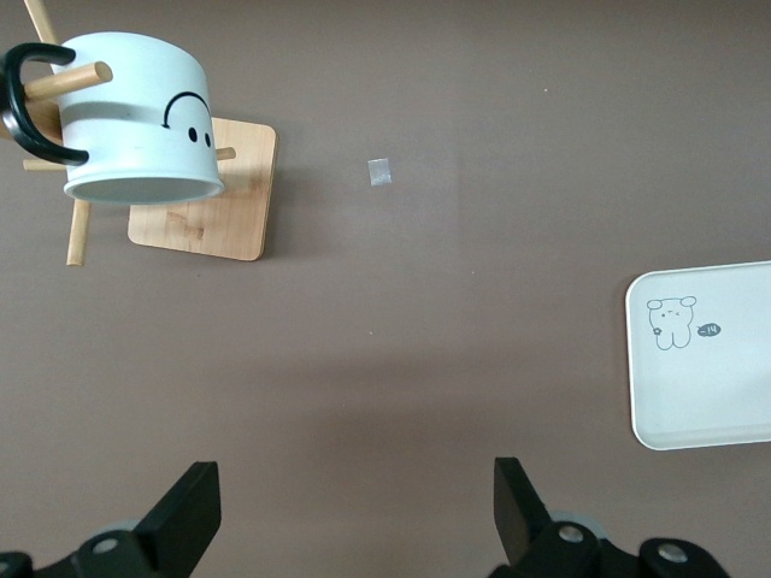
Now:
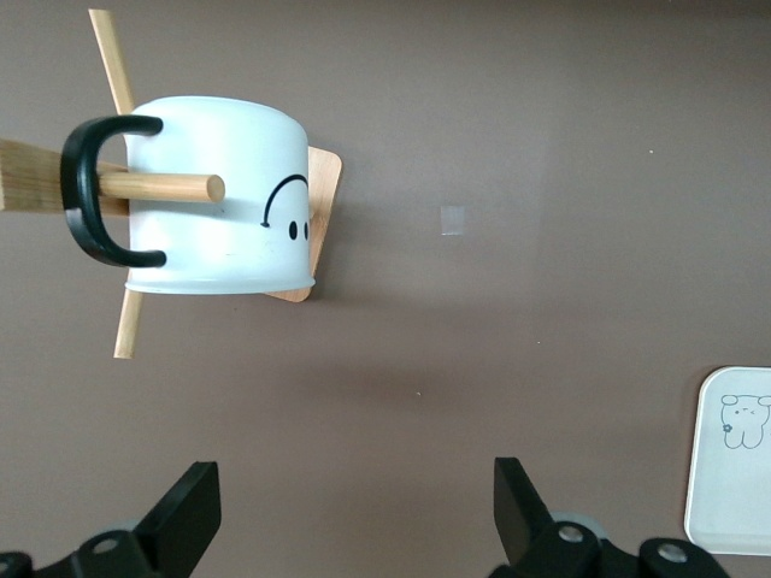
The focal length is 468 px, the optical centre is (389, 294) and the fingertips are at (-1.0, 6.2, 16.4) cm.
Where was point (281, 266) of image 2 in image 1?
[184, 160]
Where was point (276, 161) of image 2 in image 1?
[171, 79]
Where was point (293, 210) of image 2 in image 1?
[191, 119]
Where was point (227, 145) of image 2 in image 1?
[126, 63]
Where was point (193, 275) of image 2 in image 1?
[111, 165]
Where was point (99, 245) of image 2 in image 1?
[34, 140]
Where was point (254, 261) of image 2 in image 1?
[160, 153]
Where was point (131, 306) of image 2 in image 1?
[78, 219]
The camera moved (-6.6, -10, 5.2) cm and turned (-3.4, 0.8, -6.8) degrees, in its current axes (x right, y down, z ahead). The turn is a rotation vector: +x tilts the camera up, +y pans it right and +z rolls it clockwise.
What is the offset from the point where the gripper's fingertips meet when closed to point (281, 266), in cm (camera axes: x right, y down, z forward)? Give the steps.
In image 1: (184, 160)
Lens distortion: small
Corrected for the turn = (184, 160) rotated by (3.4, -0.8, 6.8) degrees = (191, 104)
Disparity in y = 104 - 266 = -162 px
Pixels from centre = 104 - 294 = -190 px
Depth = (focal length · move down - pixels from centre · move ahead) / disparity = (468 · (-10) - (-190) · 5.2) / (-162) = (-4680 - (-988)) / (-162) = -3692 / (-162) = 22.8 cm
Right of the camera = (x - centre x) · depth / focal length = (281 - 389) · 22.8 / 468 = -5.3 cm
Down from the camera = (y - centre y) · depth / focal length = (266 - 294) · 22.8 / 468 = -1.4 cm
From the fingertips = (right, down, depth) - fingertips = (-5.3, -1.4, 22.8) - (-1.0, 6.2, 16.4) = (-4.3, -7.6, 6.4) cm
Is that point where the fingertips would close? no
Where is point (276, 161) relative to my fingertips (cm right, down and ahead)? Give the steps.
In image 1: (171, 79)
Lens distortion: small
Corrected for the turn = (171, 79) rotated by (3.4, -0.8, 6.8) degrees = (186, 17)
Disparity in y = 17 - 161 = -144 px
Pixels from centre = 17 - 294 = -277 px
Depth = (focal length · move down - pixels from centre · move ahead) / disparity = (468 · (-10) - (-277) · 5.2) / (-144) = (-4680 - (-1440.4)) / (-144) = -3239.6 / (-144) = 22.5 cm
Right of the camera = (x - centre x) · depth / focal length = (276 - 389) · 22.5 / 468 = -5.4 cm
Down from the camera = (y - centre y) · depth / focal length = (161 - 294) · 22.5 / 468 = -6.4 cm
From the fingertips = (right, down, depth) - fingertips = (-5.4, -6.4, 22.5) - (-1.0, 6.2, 16.4) = (-4.4, -12.6, 6.1) cm
Is that point where the fingertips would close? no
